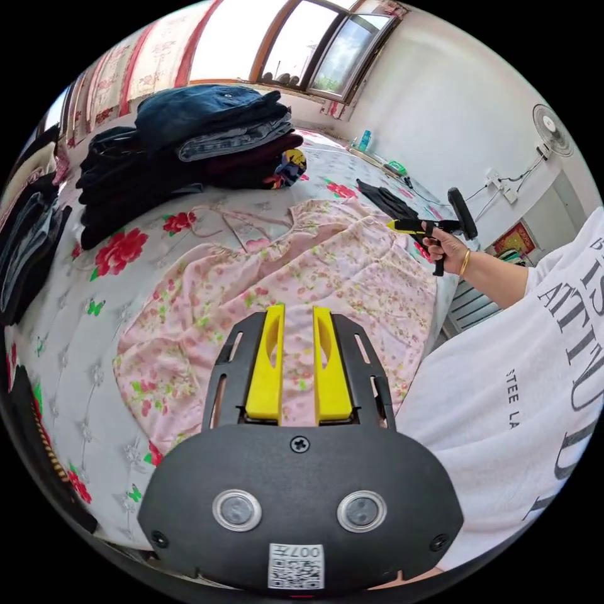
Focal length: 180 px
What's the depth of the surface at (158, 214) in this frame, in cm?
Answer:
I'd estimate 30.3 centimetres.
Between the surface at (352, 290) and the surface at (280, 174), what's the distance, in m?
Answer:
Around 0.395 metres.
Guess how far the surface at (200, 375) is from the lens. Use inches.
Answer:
Looks like 7.6 inches.
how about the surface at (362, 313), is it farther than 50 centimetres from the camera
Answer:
no
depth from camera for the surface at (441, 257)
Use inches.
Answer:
Close to 12.7 inches.
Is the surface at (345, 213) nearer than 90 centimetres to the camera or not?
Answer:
yes
